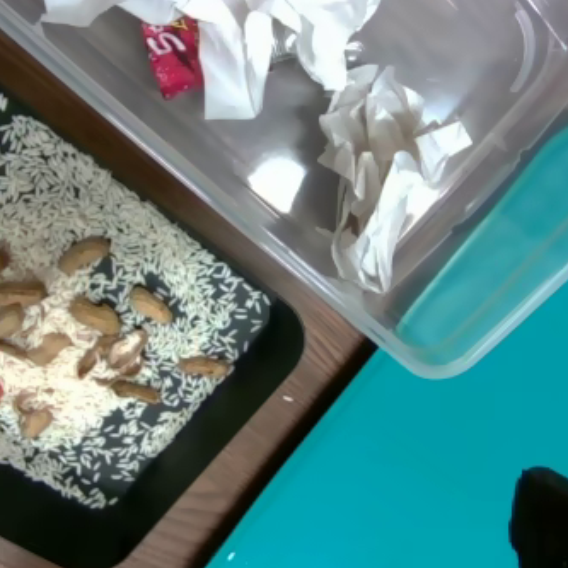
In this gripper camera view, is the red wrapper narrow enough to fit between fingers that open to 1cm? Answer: Nope
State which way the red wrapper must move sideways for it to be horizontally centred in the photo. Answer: Right
